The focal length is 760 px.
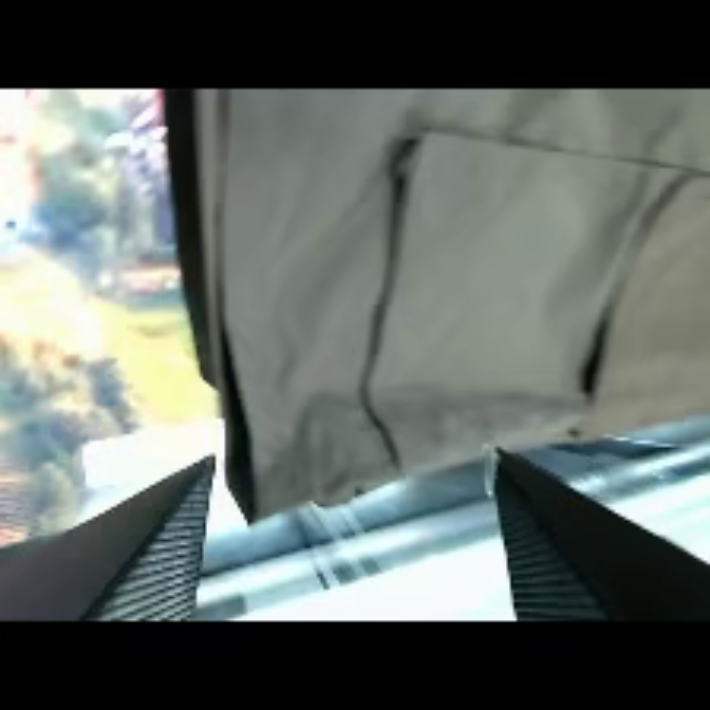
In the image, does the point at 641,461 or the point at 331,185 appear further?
the point at 641,461

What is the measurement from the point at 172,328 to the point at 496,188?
0.367ft

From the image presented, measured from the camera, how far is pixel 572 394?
30.8 centimetres

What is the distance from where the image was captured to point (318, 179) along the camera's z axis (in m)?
0.22

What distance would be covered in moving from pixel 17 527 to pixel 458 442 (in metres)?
0.15

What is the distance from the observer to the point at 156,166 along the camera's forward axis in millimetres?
201

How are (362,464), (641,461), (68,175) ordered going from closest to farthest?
(68,175)
(362,464)
(641,461)

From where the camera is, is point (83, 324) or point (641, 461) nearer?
point (83, 324)

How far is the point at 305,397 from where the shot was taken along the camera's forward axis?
0.25m

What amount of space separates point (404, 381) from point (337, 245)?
6.1 centimetres

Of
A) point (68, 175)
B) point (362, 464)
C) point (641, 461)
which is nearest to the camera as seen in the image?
point (68, 175)

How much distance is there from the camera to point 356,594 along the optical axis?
311 mm

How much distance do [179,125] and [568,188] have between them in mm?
135

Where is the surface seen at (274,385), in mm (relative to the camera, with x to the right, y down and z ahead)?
(-18, 6, 243)

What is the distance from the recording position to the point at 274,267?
225mm

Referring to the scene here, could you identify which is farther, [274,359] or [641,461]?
[641,461]

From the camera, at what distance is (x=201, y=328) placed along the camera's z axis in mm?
226

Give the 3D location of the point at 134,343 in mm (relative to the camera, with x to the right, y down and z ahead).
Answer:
(-58, -7, 224)

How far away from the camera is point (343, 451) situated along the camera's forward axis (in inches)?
10.46

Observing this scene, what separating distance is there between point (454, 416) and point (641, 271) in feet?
0.30

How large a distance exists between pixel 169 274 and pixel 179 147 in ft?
0.12

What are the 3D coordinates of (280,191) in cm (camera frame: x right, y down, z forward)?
(-1.4, -4.9, 21.4)

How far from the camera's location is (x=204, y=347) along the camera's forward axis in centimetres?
22.9
